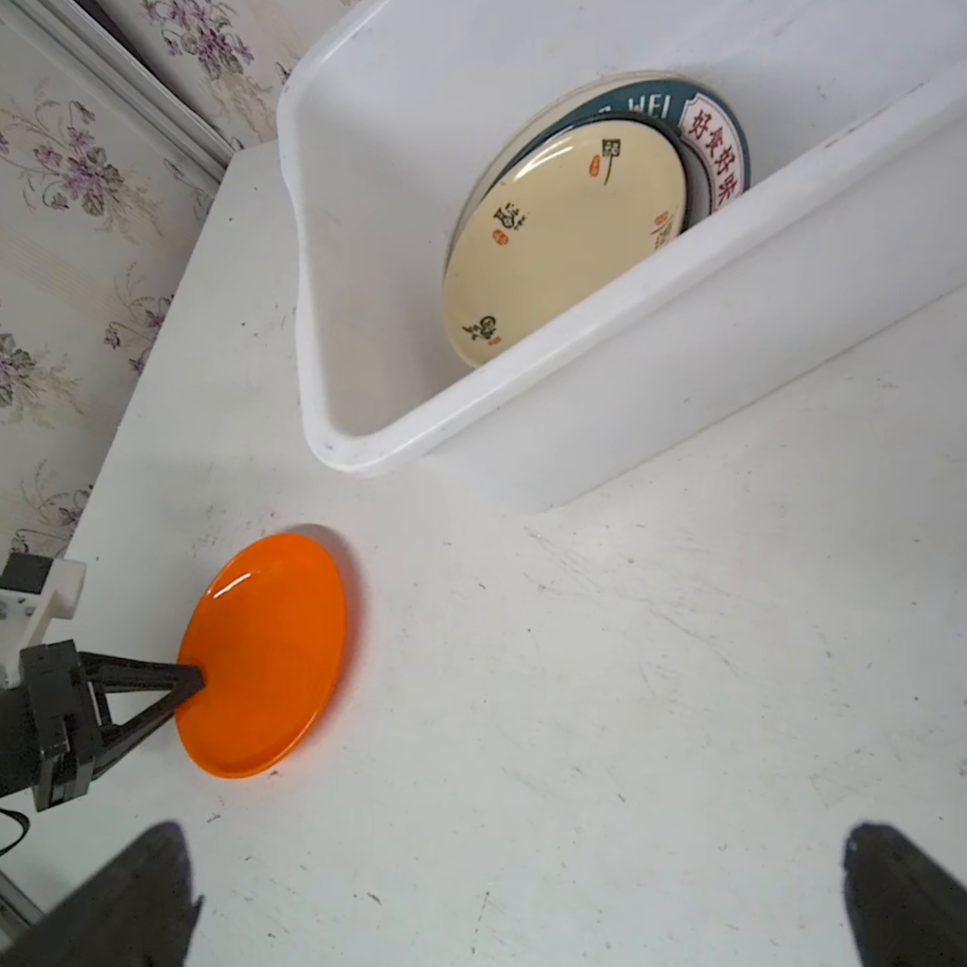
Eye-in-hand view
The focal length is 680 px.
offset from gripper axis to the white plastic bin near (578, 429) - right by 34 mm, down by 34 mm
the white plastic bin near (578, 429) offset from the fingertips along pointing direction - 221 mm
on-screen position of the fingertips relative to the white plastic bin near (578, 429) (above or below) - below
